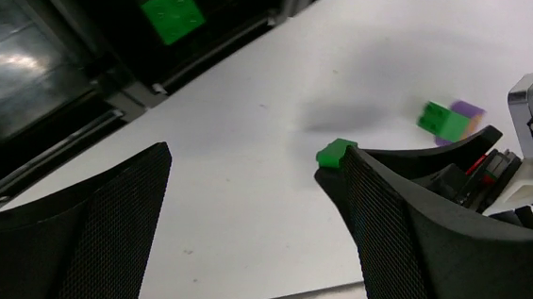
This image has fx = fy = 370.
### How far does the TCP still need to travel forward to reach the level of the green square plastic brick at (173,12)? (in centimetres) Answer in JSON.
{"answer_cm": 12.2}

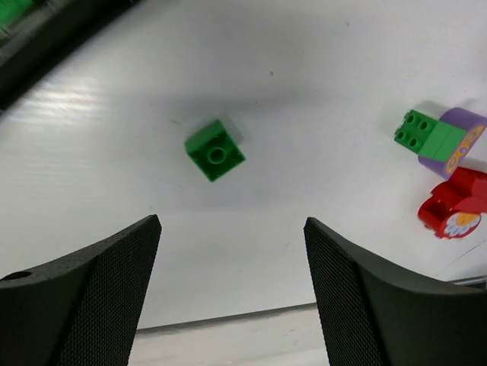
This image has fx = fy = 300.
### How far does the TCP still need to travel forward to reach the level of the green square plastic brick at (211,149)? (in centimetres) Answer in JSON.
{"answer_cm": 7.3}

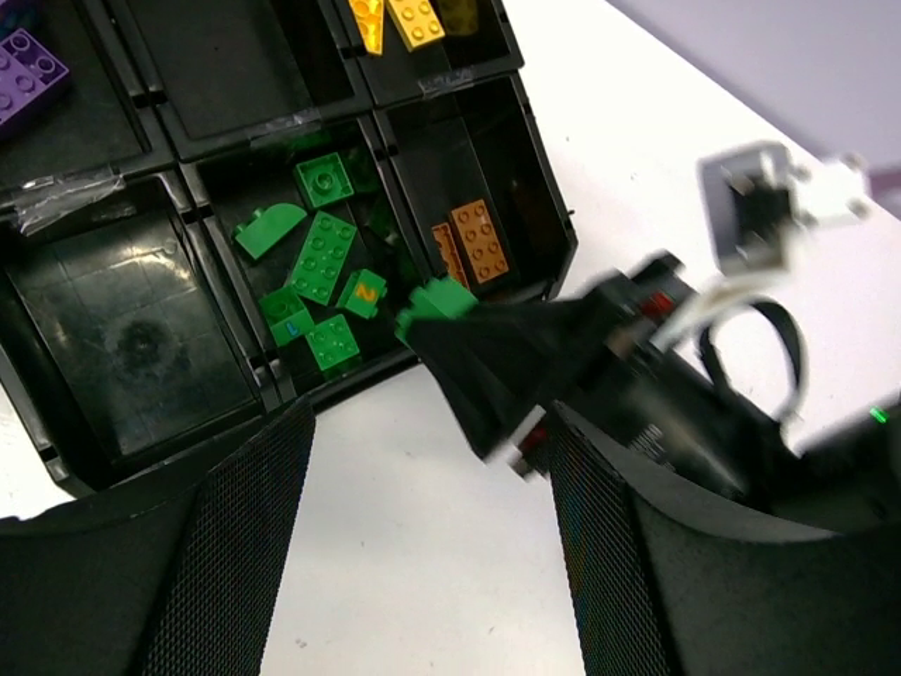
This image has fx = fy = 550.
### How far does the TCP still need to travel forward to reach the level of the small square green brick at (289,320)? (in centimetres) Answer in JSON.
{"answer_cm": 16.7}

